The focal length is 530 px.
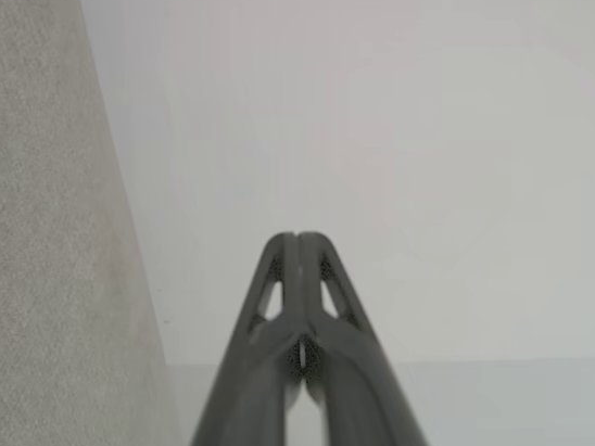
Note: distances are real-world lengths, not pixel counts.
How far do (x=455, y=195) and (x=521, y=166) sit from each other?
83 mm

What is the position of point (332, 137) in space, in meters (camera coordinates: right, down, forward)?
(0.041, -0.100, 0.614)

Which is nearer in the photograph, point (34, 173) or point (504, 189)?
point (34, 173)

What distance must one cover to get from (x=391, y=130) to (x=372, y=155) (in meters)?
0.039

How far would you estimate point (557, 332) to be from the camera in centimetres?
78.6

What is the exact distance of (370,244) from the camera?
707mm

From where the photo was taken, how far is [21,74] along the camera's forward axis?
26.2 cm

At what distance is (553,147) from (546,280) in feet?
0.695

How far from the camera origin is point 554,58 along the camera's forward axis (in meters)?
0.529

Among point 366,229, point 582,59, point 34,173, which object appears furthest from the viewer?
point 366,229

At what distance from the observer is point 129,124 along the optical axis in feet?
2.001

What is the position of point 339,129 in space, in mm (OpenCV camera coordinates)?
(48, -107, 606)

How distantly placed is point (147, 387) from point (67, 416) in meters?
0.179

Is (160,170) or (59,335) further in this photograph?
(160,170)

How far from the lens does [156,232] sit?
2.345 feet

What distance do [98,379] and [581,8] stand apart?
528mm

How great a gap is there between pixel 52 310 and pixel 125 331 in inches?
5.35

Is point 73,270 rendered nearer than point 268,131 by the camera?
Yes

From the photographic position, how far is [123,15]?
529 millimetres

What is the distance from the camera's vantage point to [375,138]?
24.04 inches

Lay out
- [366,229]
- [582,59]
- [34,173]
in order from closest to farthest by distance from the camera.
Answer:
[34,173] → [582,59] → [366,229]

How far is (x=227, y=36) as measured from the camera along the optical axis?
1.782 feet

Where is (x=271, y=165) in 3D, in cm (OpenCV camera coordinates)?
(-3.1, -7.0, 64.2)
